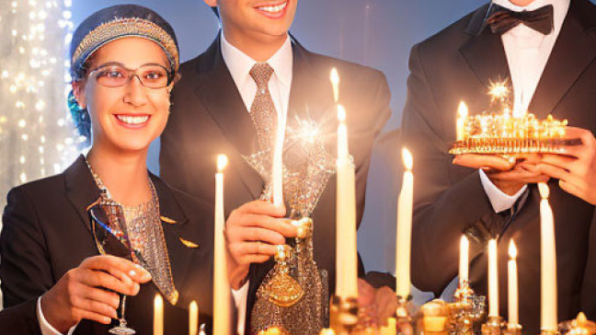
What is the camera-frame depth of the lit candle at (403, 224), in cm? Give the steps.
Edge pixels: (406, 147), (402, 299)
True size across the view ≈ 29.8 cm
Apparent size = √((406 - 402)² + (299 - 147)²) = 152 px
Focal length ≈ 1050 px
Depth = focal length · true size / apparent size = 1050 · 29.8 / 152 = 205.9 cm
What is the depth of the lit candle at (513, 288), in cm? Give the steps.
Edge pixels: (511, 239), (513, 327)
True size across the view ≈ 21.0 cm
Apparent size = √((513 - 511)² + (327 - 239)²) = 88 px
Depth = focal length · true size / apparent size = 1050 · 21.0 / 88 = 250.6 cm
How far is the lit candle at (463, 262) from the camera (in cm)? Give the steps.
Edge pixels: (465, 234), (463, 288)
True size across the view ≈ 13.0 cm
Apparent size = √((465 - 463)² + (288 - 234)²) = 54 px
Depth = focal length · true size / apparent size = 1050 · 13.0 / 54 = 252.8 cm
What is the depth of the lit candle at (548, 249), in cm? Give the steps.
Edge pixels: (547, 184), (549, 332)
True size across the view ≈ 30.7 cm
Apparent size = √((549 - 547)² + (332 - 184)²) = 148 px
Depth = focal length · true size / apparent size = 1050 · 30.7 / 148 = 217.8 cm
